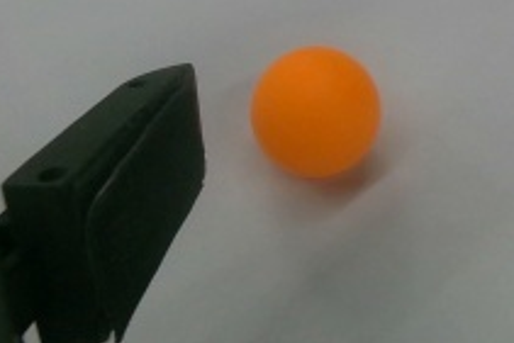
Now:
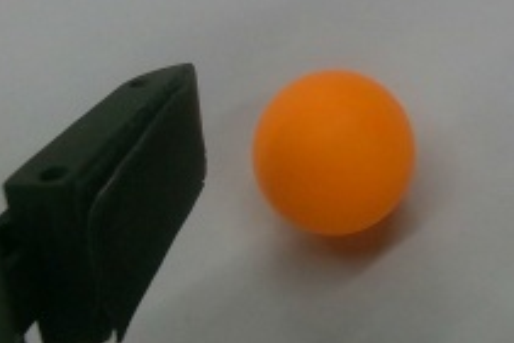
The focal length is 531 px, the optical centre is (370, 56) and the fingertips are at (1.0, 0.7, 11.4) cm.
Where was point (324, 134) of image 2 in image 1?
[308, 97]
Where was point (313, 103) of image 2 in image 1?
[298, 73]
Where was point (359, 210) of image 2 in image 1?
[337, 156]
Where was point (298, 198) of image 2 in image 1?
[288, 147]
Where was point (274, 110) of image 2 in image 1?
[265, 81]
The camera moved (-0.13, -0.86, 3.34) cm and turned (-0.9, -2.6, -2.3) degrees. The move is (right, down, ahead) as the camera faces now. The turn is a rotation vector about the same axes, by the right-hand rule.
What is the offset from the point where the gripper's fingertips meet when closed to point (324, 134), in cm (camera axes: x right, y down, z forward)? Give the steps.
In image 1: (308, 97)
Lens distortion: small
Without the rotation = (308, 97) rotated by (0.9, 2.6, 2.3) degrees = (331, 86)
Parallax in y = 86 - 134 = -48 px
Pixels from centre = 86 - 56 = 30 px
Depth = (focal length * move down - pixels from centre * move ahead) / parallax = (531 * (-0.86) - 30 * 3.34) / (-48) = (-456.66 - 100.2) / (-48) = -556.86 / (-48) = 11.6 cm
Right of the camera = (x - centre x) * depth / focal length = (324 - 370) * 11.6 / 531 = -1.0 cm
Down from the camera = (y - centre y) * depth / focal length = (134 - 56) * 11.6 / 531 = 1.7 cm
From the fingertips = (right, down, depth) - fingertips = (-1.0, 1.7, 11.6) - (1.0, 0.7, 11.4) = (-2.0, 1.0, 0.2) cm
If I closed now, would that point be between the fingertips? maybe
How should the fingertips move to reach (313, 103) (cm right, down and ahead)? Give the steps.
In image 1: (298, 73)
Lens distortion: small
Without the rotation = (298, 73) rotated by (0.9, 2.6, 2.3) degrees = (322, 62)
Parallax in y = 62 - 103 = -41 px
Pixels from centre = 62 - 56 = 6 px
Depth = (focal length * move down - pixels from centre * move ahead) / parallax = (531 * (-0.86) - 6 * 3.34) / (-41) = (-456.66 - 20.04) / (-41) = -476.7 / (-41) = 11.6 cm
Right of the camera = (x - centre x) * depth / focal length = (313 - 370) * 11.6 / 531 = -1.2 cm
Down from the camera = (y - centre y) * depth / focal length = (103 - 56) * 11.6 / 531 = 1.0 cm
From the fingertips = (right, down, depth) - fingertips = (-1.2, 1.0, 11.6) - (1.0, 0.7, 11.4) = (-2.2, 0.3, 0.2) cm
If I closed now, would that point be between the fingertips? maybe
